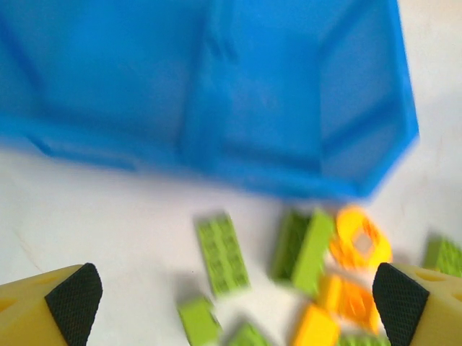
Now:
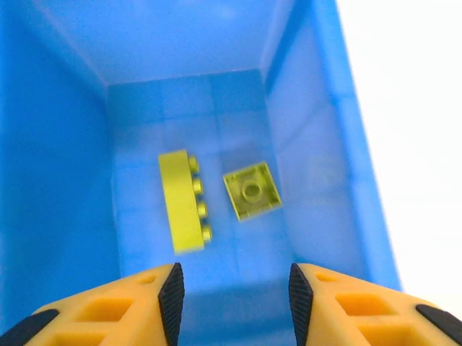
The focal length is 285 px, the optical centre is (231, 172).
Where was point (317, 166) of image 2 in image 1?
[365, 63]
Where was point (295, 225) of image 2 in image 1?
[331, 118]
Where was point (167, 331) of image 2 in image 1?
on the gripper
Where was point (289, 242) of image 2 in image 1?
[321, 134]
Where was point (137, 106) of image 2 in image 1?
[244, 28]
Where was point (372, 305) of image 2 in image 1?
on the gripper
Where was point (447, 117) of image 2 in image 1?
[417, 106]
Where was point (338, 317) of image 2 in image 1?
on the gripper
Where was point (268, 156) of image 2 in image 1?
[316, 84]
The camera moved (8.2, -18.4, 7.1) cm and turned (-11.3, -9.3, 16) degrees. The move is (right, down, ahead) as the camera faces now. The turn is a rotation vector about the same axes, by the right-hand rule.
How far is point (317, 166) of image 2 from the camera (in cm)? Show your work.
In image 1: (365, 63)
Lens distortion: small
With the camera's turn undone = (365, 63) rotated by (11.3, 9.3, -16) degrees = (394, -71)
Parallax in y = -71 − 166 = -237 px
Pixels from centre = -71 − 172 = -243 px
Depth = (focal length × move down − pixels from centre × move ahead) ÷ parallax = (285 × (-18.4) − (-243) × 7.1) ÷ (-237) = (-5244 − (-1725.3)) ÷ (-237) = -3518.7 ÷ (-237) = 14.8 cm
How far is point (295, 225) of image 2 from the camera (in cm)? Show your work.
In image 1: (331, 118)
Lens distortion: small
With the camera's turn undone = (331, 118) rotated by (11.3, 9.3, -16) degrees = (365, 14)
Parallax in y = 14 − 225 = -211 px
Pixels from centre = 14 − 172 = -158 px
Depth = (focal length × move down − pixels from centre × move ahead) ÷ parallax = (285 × (-18.4) − (-158) × 7.1) ÷ (-211) = (-5244 − (-1121.8)) ÷ (-211) = -4122.2 ÷ (-211) = 19.5 cm
